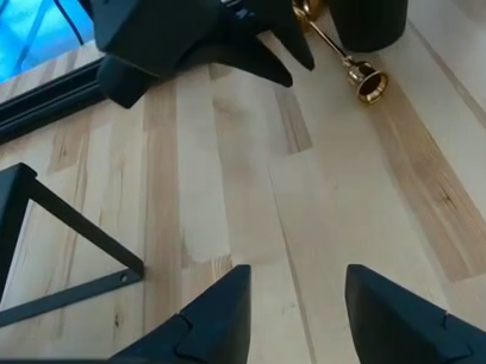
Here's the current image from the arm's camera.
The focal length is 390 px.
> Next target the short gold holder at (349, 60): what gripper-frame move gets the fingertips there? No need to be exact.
right: 0.08 m, up: 0.07 m, forward: 0.34 m
